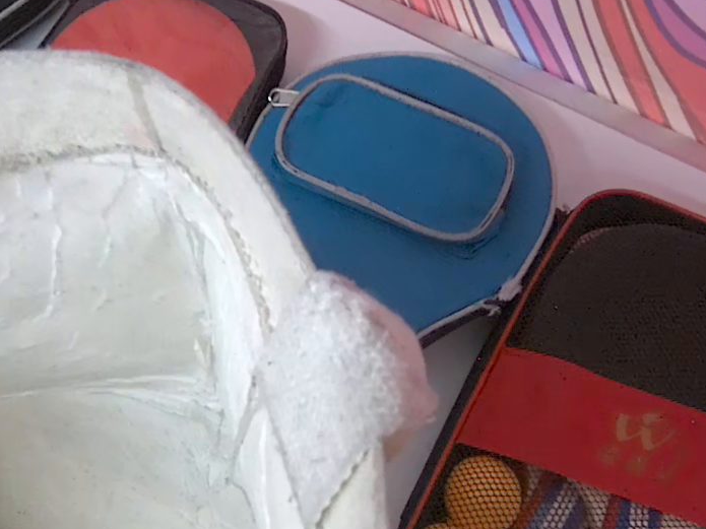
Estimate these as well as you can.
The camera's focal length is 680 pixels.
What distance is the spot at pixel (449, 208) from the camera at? 42.4 centimeters.
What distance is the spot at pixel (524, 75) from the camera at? 53.7 centimeters.
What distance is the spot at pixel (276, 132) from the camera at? 46.4 centimeters.
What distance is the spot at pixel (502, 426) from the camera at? 36.7 centimeters.
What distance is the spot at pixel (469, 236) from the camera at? 41.0 centimeters.
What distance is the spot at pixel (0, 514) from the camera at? 34.7 centimeters.
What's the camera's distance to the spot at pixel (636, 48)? 49.4 centimeters.
